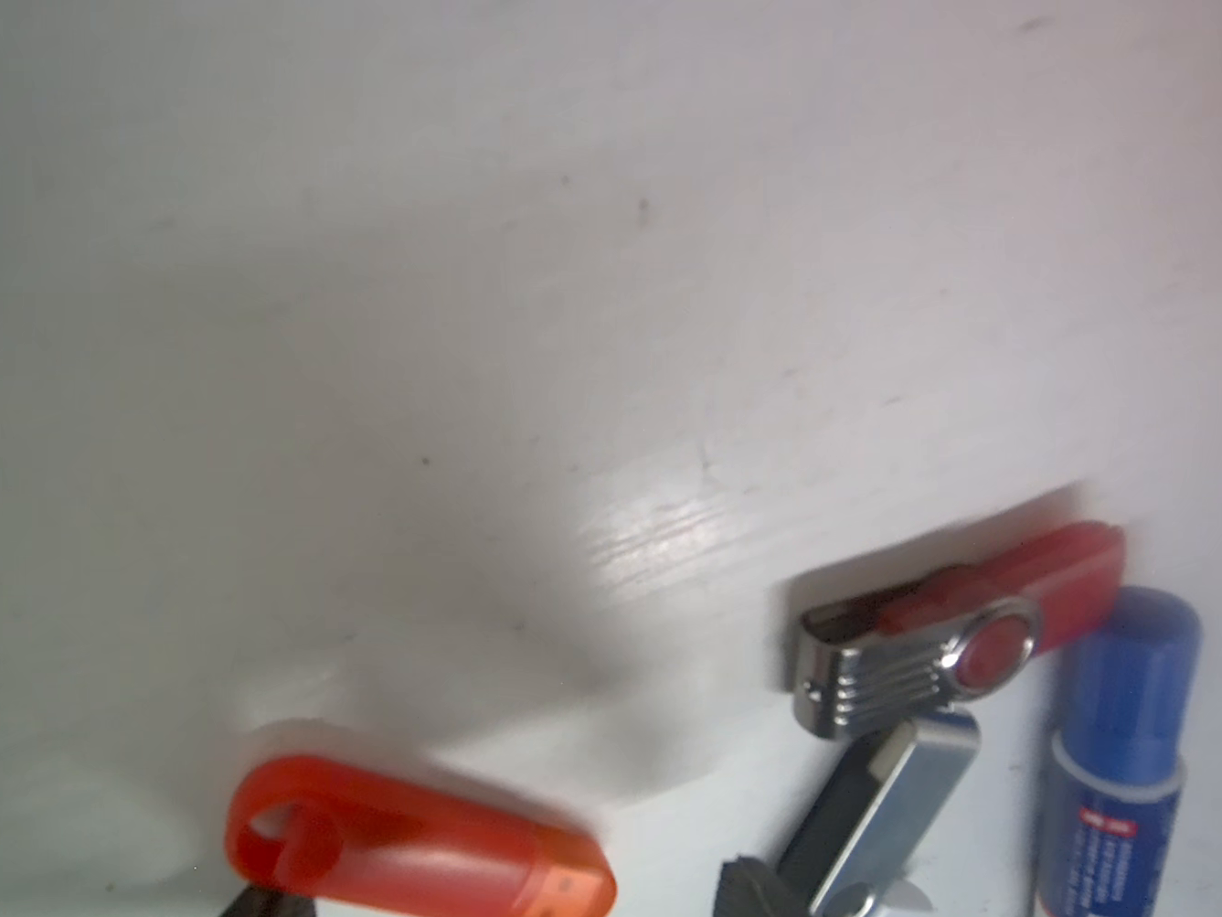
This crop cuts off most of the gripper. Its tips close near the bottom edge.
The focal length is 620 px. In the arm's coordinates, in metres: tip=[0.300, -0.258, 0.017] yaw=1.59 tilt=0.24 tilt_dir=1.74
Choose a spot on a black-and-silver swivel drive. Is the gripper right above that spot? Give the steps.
Black-and-silver swivel drive: pixel (876, 828)
Where the gripper would land: (523, 884)
Gap right in the image ≈ 0.064 m
Gap up in the image ≈ -0.004 m
Image right, in the arm's axes = (cos(yaw), sin(yaw)) = (cos(1.59), sin(1.59)) = (-0.019, 1.000)
Image up, in the arm's axes = (-sin(yaw), cos(yaw)) = (-1.000, -0.019)
Move = gap right · image right + gap up · image up = 0.064 · (-0.019, 1.000) + (-0.004) · (-1.000, -0.019) = (0.003, 0.064) m
Goal = tip + move = (0.300, -0.258) + (0.003, 0.064) = (0.303, -0.194) m
Length of the move = √(0.003² + 0.064²) = 0.064 m
Lined up (within 0.02 m)? 0.064 ≥ 0.02, so no
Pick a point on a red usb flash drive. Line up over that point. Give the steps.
Red usb flash drive: pixel (411, 847)
Where the gripper would land: (523, 884)
Gap right in the image ≈ -0.017 m
Gap up in the image ≈ 0.011 m
Image right, in the arm's axes = (cos(yaw), sin(yaw)) = (cos(1.59), sin(1.59)) = (-0.019, 1.000)
Image up, in the arm's axes = (-sin(yaw), cos(yaw)) = (-1.000, -0.019)
Move = gap right · image right + gap up · image up = -0.017 · (-0.019, 1.000) + 0.011 · (-1.000, -0.019) = (-0.011, -0.017) m
Goal = tip + move = (0.300, -0.258) + (-0.011, -0.017) = (0.289, -0.275) m
Length of the move = √((-0.011)² + (-0.017)²) = 0.02025 m
Lined up to begin with (within 0.02 m)? 0.02025 ≥ 0.02, so no
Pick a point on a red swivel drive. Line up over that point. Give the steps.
Red swivel drive: pixel (962, 635)
Where the gripper would land: (523, 884)
Gap right in the image ≈ 0.067 m
Gap up in the image ≈ 0.035 m
Image right, in the arm's axes = (cos(yaw), sin(yaw)) = (cos(1.59), sin(1.59)) = (-0.019, 1.000)
Image up, in the arm's axes = (-sin(yaw), cos(yaw)) = (-1.000, -0.019)
Move = gap right · image right + gap up · image up = 0.067 · (-0.019, 1.000) + 0.035 · (-1.000, -0.019) = (-0.036, 0.066) m
Goal = tip + move = (0.300, -0.258) + (-0.036, 0.066) = (0.264, -0.192) m
Length of the move = √((-0.036)² + 0.066²) = 0.075 m
Lined up to begin with (within 0.02 m)? 0.075 ≥ 0.02, so no
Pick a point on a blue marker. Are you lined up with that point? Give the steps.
Blue marker: pixel (1114, 787)
Where the gripper would land: (523, 884)
Gap right in the image ≈ 0.113 m
Gap up in the image ≈ -0.003 m
Image right, in the arm's axes = (cos(yaw), sin(yaw)) = (cos(1.59), sin(1.59)) = (-0.019, 1.000)
Image up, in the arm's axes = (-sin(yaw), cos(yaw)) = (-1.000, -0.019)
Move = gap right · image right + gap up · image up = 0.113 · (-0.019, 1.000) + (-0.003) · (-1.000, -0.019) = (0.001, 0.113) m
Goal = tip + move = (0.300, -0.258) + (0.001, 0.113) = (0.301, -0.145) m
Length of the move = √(0.001² + 0.113²) = 0.113 m
Lined up (within 0.02 m)? 0.113 ≥ 0.02, so no
